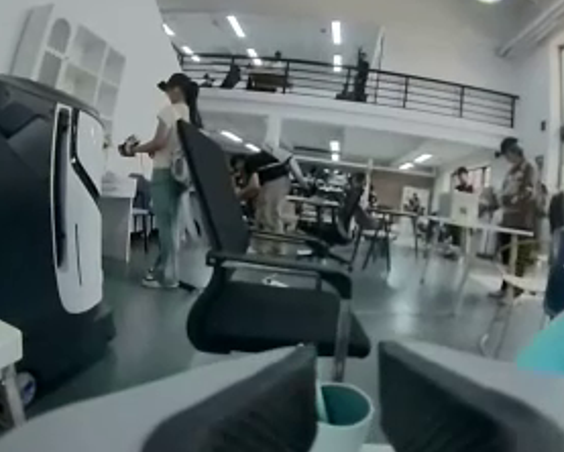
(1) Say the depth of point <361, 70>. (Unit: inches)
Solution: ~216.8 in
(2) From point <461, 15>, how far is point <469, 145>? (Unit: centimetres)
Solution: ~283.5 cm
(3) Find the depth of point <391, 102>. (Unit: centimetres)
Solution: ~547.7 cm
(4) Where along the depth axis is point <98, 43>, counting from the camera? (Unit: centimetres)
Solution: ~218.0 cm
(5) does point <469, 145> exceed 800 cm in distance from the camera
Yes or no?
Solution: no
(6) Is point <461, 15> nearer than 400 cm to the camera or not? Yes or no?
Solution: no
